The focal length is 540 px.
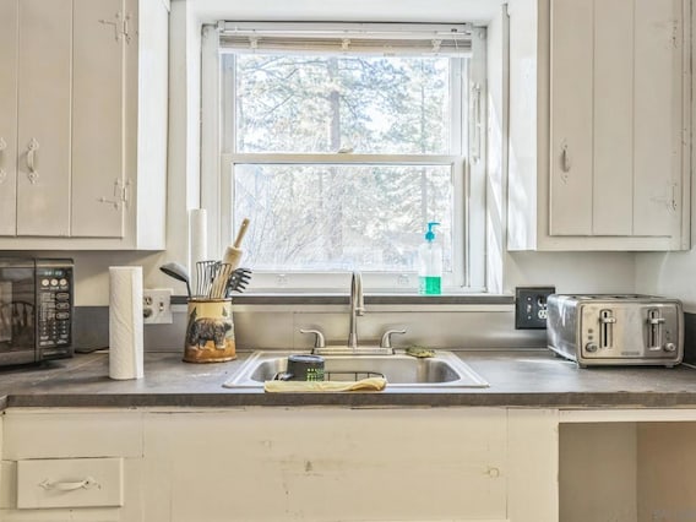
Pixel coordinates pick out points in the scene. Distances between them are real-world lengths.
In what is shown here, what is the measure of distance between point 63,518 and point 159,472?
0.23 metres

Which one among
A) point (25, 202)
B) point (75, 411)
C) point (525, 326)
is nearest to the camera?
point (75, 411)

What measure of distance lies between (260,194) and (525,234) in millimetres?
969

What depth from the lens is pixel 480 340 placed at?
72.8 inches

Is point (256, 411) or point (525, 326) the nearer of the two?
point (256, 411)

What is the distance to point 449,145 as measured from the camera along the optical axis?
2065 millimetres

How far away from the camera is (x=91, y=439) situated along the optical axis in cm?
123

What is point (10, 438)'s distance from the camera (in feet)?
4.02

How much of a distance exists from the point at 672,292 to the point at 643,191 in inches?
13.3

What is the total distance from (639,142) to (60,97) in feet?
5.61

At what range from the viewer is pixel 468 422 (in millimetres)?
1252

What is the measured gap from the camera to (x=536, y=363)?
161cm

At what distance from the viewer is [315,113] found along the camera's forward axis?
205 cm

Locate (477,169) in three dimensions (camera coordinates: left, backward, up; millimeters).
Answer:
(-482, -2002, 340)

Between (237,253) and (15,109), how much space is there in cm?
75

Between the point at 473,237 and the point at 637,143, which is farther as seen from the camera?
the point at 473,237

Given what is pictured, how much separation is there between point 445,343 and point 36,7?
63.9 inches

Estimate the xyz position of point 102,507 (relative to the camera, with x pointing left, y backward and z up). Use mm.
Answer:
(556, -1222, -559)

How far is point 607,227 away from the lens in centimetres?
161

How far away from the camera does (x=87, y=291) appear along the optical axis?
6.00ft

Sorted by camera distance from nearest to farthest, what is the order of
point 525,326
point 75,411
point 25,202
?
1. point 75,411
2. point 25,202
3. point 525,326

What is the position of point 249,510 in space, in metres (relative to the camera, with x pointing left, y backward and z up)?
(0.23, -1.23, -0.57)
